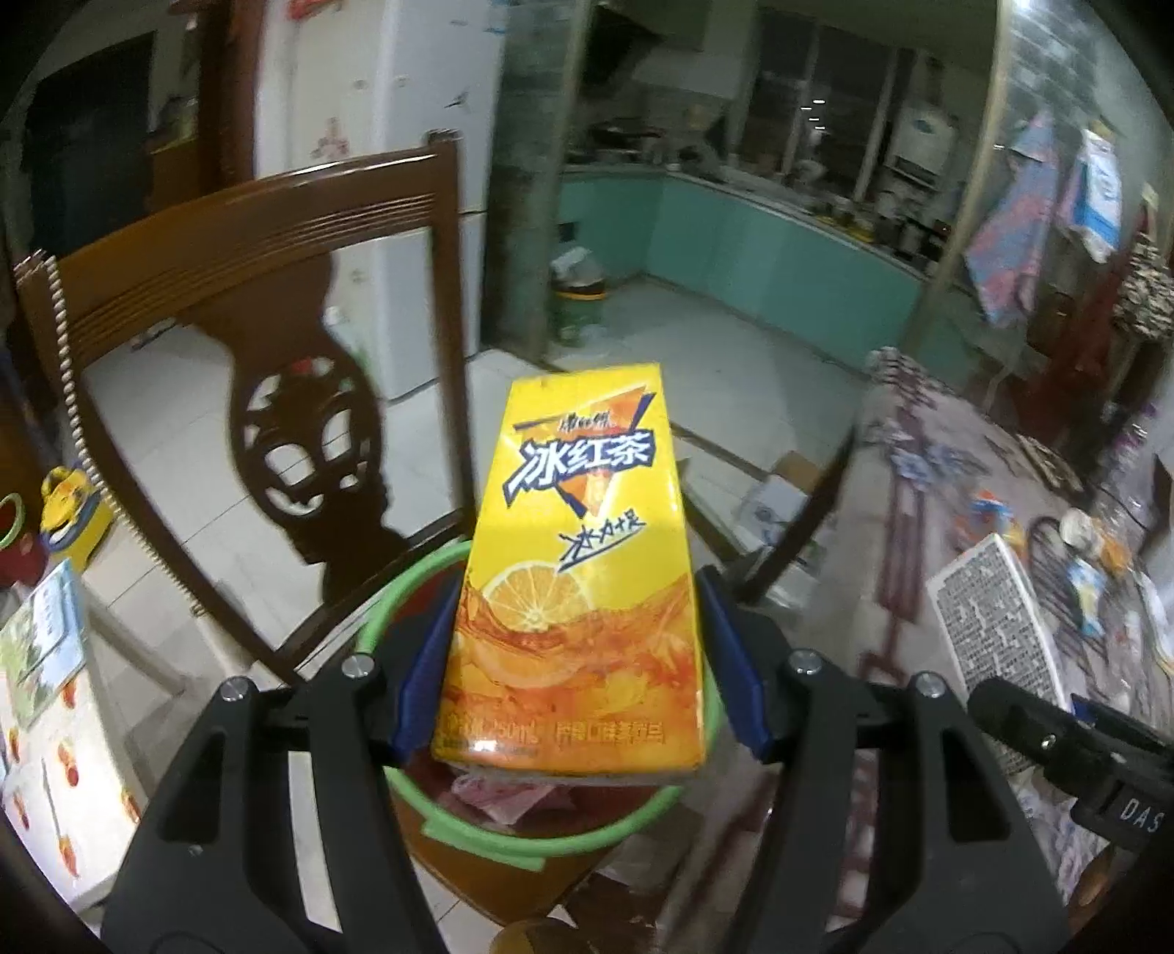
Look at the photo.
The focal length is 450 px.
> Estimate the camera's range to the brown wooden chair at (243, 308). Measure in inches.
10.6 inches
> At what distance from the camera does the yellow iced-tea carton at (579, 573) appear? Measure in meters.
0.104 meters
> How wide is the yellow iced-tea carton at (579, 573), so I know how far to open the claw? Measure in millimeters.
55 millimeters
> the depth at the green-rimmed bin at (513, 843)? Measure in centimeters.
18.6 centimeters
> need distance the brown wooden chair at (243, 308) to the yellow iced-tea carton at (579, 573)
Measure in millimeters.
350 millimeters
